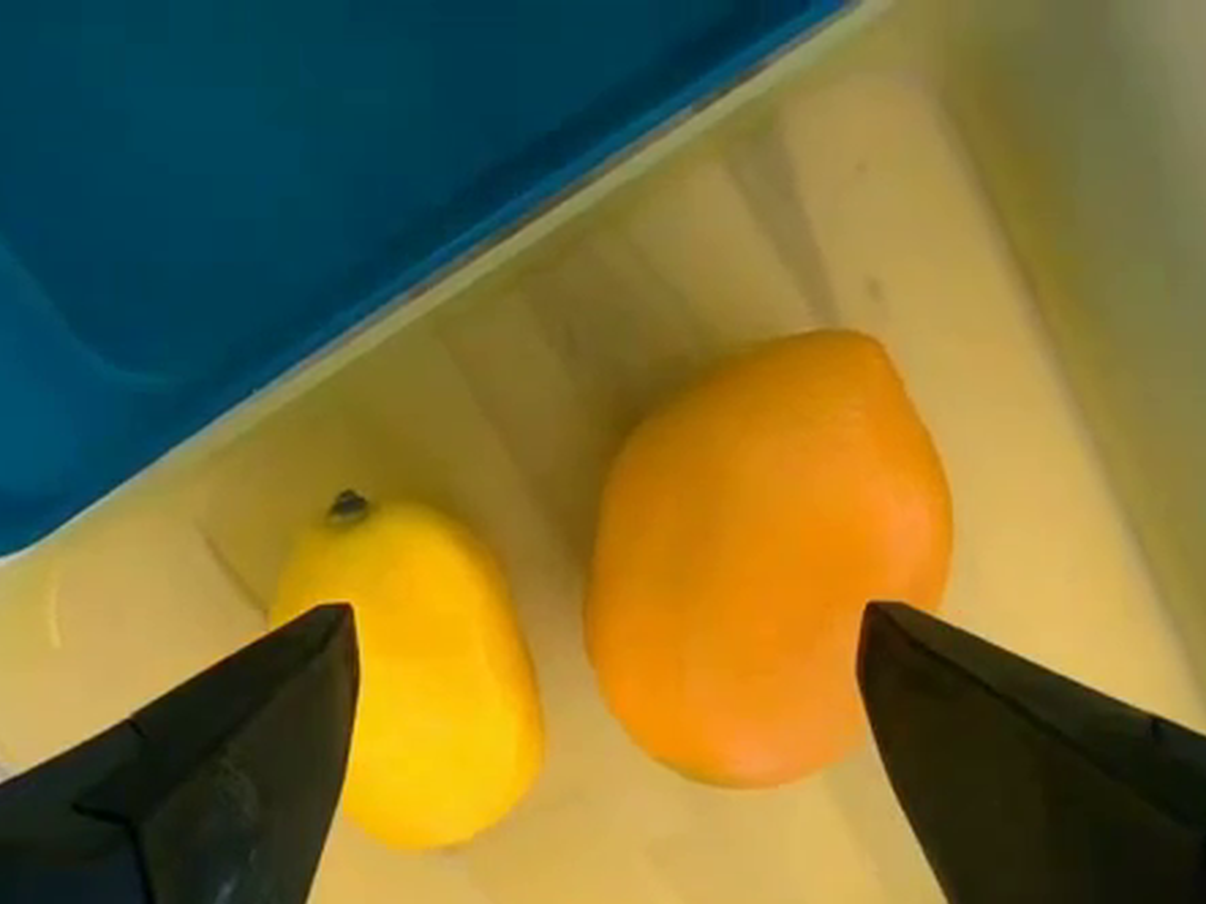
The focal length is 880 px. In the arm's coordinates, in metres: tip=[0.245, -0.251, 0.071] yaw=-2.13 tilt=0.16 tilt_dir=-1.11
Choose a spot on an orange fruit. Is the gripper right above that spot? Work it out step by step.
Orange fruit: pixel (763, 554)
Where the gripper would land: (589, 588)
Offset right in the image ≈ 0.023 m
Offset up in the image ≈ 0.007 m
Image right, in the arm's axes = (cos(yaw), sin(yaw)) = (cos(-2.13), sin(-2.13)) = (-0.531, -0.848)
Image up, in the arm's axes = (-sin(yaw), cos(yaw)) = (0.848, -0.531)
Move = offset right × image right + offset up × image up = 0.023 × (-0.531, -0.848) + 0.007 × (0.848, -0.531) = (-0.006, -0.023) m
Target = tip + move = (0.245, -0.251) + (-0.006, -0.023) = (0.239, -0.274) m
Length of the move = √((-0.006)² + (-0.023)²) = 0.024 m
Lined up (within 0.02 m)? 0.024 ≥ 0.02, so no
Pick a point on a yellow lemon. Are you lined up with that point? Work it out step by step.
Yellow lemon: pixel (412, 663)
Where the gripper would land: (589, 588)
Offset right in the image ≈ -0.027 m
Offset up in the image ≈ -0.016 m
Image right, in the arm's axes = (cos(yaw), sin(yaw)) = (cos(-2.13), sin(-2.13)) = (-0.531, -0.848)
Image up, in the arm's axes = (-sin(yaw), cos(yaw)) = (0.848, -0.531)
Move = offset right × image right + offset up × image up = -0.027 × (-0.531, -0.848) + (-0.016) × (0.848, -0.531) = (0.001, 0.031) m
Target = tip + move = (0.245, -0.251) + (0.001, 0.031) = (0.246, -0.220) m
Length of the move = √(0.001² + 0.031²) = 0.031 m
Lined up (within 0.02 m)? 0.031 ≥ 0.02, so no
